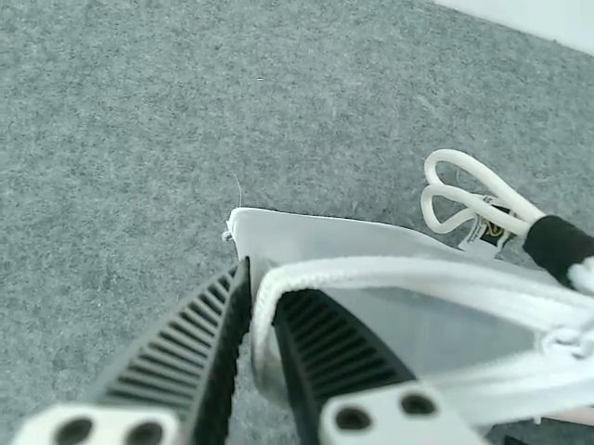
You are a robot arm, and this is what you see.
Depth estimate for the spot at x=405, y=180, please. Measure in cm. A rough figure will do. Depth: 38 centimetres.
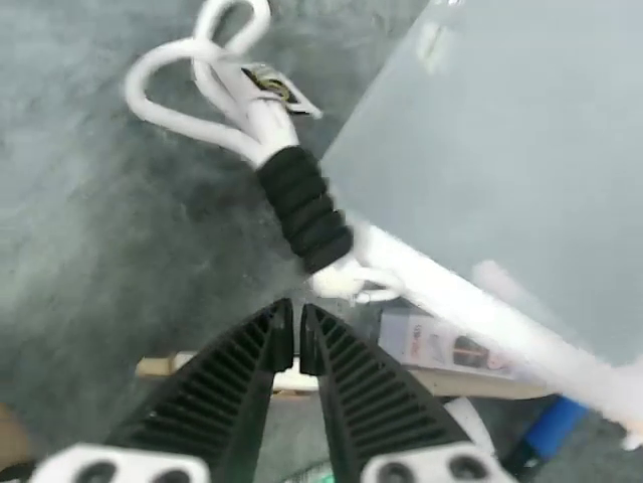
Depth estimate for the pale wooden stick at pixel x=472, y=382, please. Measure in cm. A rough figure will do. Depth: 16 centimetres.
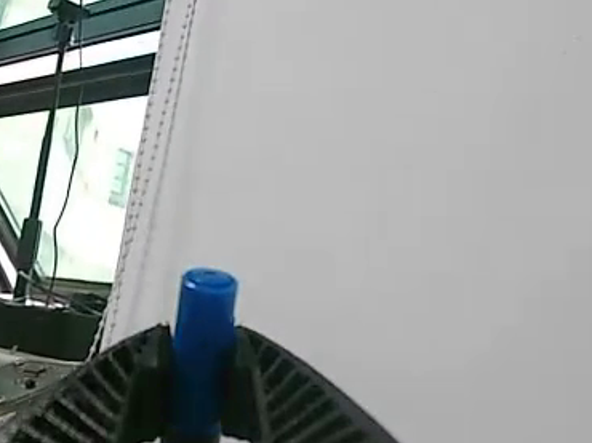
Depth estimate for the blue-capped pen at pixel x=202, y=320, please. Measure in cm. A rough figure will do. Depth: 12 centimetres.
